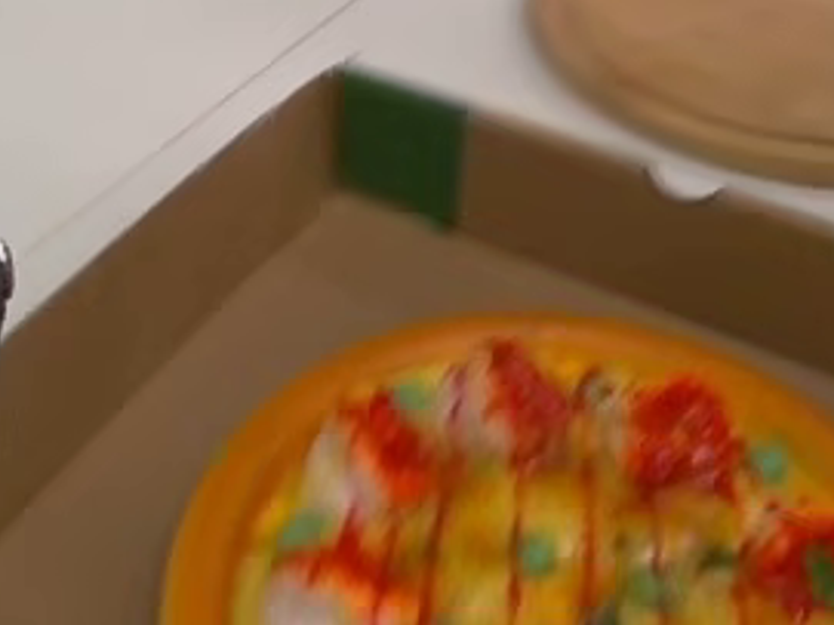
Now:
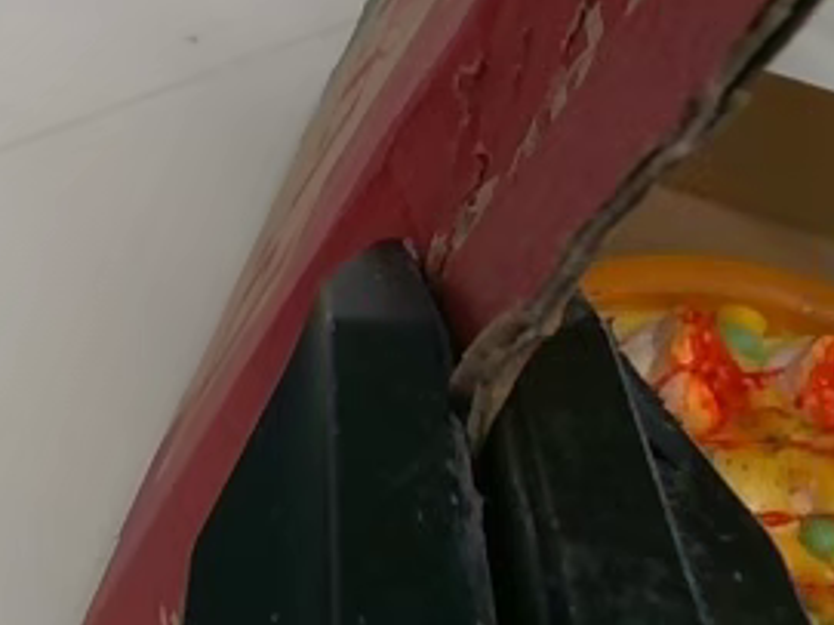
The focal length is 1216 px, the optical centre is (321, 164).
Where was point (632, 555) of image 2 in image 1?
on the gripper
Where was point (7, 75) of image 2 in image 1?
out of view
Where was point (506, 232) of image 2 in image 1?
on the gripper
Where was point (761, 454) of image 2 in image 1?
out of view
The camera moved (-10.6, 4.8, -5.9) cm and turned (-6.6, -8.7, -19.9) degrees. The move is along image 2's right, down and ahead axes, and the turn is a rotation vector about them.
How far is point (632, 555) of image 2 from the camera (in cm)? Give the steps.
Match in image 1: it moves with the camera, so can't triangulate
Estimated depth ≈ 6.2 cm
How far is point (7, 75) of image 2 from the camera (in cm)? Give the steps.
Match in image 1: out of view, so can't triangulate
Estimated depth ≈ 35.7 cm
